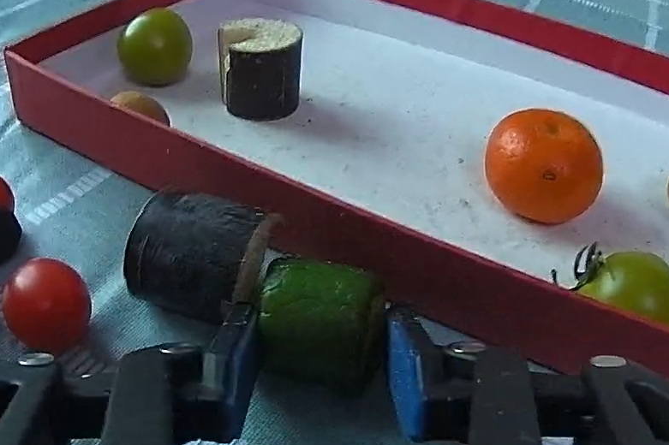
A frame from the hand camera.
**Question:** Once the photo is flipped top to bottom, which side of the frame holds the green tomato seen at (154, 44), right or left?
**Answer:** left

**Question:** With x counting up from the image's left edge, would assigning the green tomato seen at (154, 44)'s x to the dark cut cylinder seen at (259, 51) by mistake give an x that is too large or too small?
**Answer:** too small

